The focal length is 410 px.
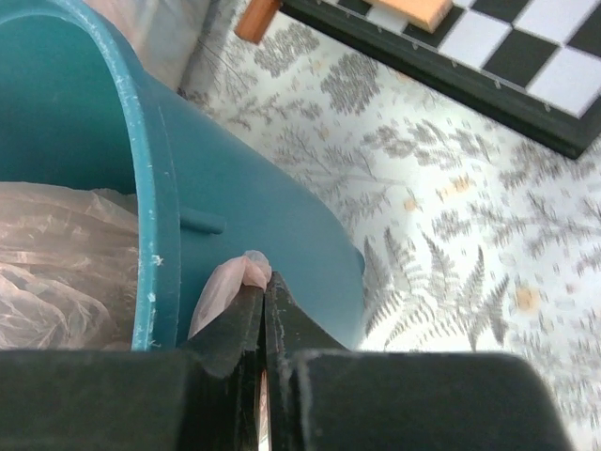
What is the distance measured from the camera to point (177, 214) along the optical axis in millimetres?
106

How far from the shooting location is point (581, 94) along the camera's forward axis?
27.5cm

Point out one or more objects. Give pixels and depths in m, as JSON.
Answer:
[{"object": "bin wall", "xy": [240, 202], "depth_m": 0.155}, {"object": "checkerboard", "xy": [522, 66], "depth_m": 0.292}, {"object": "bag", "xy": [227, 282], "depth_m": 0.119}]

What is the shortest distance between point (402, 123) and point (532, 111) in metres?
0.102

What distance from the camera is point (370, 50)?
368 mm

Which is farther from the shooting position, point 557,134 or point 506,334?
point 506,334

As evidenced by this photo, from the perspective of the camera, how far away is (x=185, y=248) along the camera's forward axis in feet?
0.382

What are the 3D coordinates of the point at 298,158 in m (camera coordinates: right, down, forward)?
(-0.003, -0.066, 0.400)

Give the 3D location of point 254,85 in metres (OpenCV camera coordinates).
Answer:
(-0.051, -0.151, 0.436)

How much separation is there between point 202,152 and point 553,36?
26.9cm

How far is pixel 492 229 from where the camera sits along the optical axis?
12.55 inches

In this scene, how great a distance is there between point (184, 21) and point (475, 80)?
30.8 cm

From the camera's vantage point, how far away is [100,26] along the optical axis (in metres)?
0.120

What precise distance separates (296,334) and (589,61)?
0.294 m

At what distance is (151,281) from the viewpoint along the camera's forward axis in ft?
0.320

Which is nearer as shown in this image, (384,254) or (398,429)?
(398,429)

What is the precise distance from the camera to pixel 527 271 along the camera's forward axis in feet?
1.001

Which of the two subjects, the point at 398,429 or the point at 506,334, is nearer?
the point at 398,429
